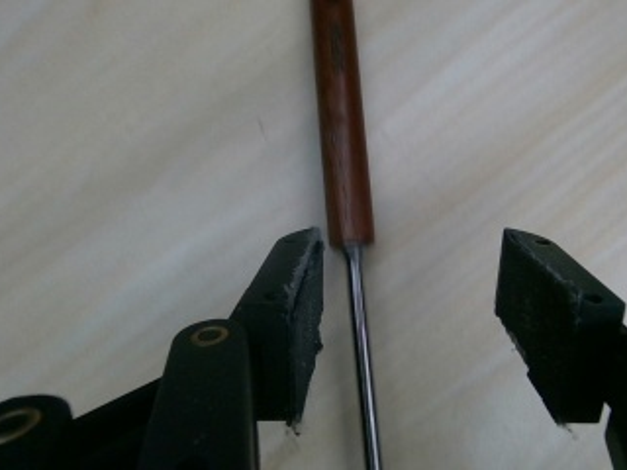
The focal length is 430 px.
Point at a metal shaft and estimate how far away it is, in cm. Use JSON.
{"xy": [351, 249], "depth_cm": 15.5}
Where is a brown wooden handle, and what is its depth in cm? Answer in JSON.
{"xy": [343, 155], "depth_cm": 15.6}
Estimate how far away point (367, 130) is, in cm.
17.3
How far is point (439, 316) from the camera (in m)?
0.163
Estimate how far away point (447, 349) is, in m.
0.161
